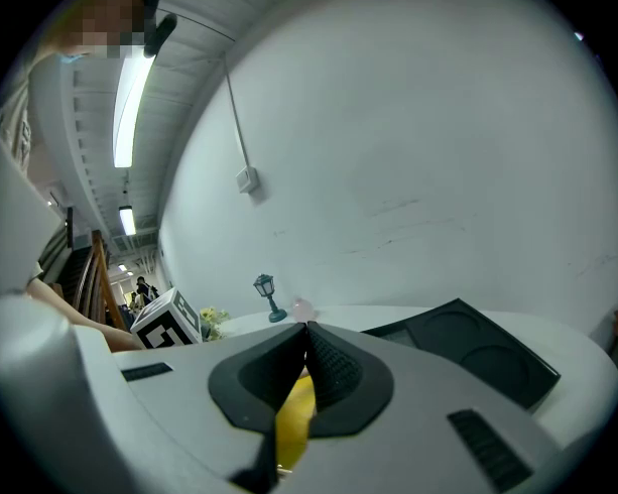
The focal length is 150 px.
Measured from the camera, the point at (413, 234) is 0.347 metres away.
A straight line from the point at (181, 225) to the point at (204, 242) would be 0.621 metres long.
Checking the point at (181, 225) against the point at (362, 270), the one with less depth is the point at (362, 270).
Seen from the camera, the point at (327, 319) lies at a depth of 0.455 metres.
